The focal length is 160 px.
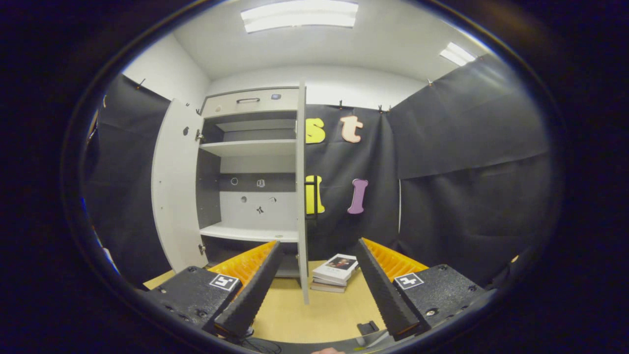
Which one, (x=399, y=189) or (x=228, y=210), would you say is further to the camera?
(x=399, y=189)

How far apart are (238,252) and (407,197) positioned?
1.26 m

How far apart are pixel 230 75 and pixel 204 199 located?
2.04 metres

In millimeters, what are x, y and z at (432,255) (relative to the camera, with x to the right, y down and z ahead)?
(797, 575, 730)

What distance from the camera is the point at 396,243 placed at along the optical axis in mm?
1107

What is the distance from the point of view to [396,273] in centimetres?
8.1

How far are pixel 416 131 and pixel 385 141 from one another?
1.011 ft

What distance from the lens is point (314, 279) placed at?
2.280 ft

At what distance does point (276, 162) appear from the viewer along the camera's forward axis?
858 millimetres

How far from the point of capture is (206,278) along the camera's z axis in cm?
6.1

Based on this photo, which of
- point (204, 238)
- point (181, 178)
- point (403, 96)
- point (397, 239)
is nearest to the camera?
point (181, 178)

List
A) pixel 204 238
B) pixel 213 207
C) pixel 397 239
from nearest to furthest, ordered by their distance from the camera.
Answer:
pixel 204 238
pixel 213 207
pixel 397 239

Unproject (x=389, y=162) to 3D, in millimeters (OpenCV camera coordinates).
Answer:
(591, -161, 1144)

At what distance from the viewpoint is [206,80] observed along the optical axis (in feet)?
4.11

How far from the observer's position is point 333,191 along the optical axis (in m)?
1.11

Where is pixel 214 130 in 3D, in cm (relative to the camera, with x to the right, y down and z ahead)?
(-53.6, -30.9, 67.9)

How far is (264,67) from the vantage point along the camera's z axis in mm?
1483

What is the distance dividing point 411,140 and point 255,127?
3.482 ft

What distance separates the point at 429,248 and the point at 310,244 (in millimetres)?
879

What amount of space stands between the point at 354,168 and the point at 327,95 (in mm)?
882

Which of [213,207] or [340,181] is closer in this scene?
[213,207]

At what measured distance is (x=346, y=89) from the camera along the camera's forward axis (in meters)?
1.39

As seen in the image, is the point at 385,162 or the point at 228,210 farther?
the point at 385,162
